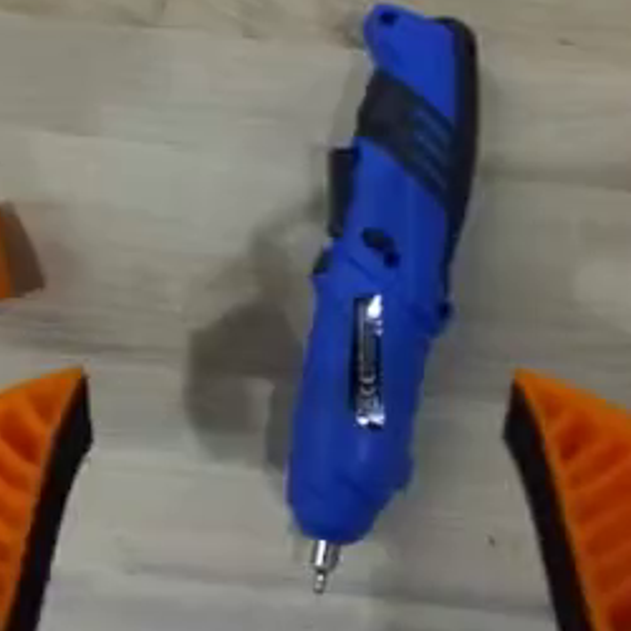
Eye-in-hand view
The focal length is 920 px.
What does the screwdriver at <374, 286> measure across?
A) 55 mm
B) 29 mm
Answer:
A
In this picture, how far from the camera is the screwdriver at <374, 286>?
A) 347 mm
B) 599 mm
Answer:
A
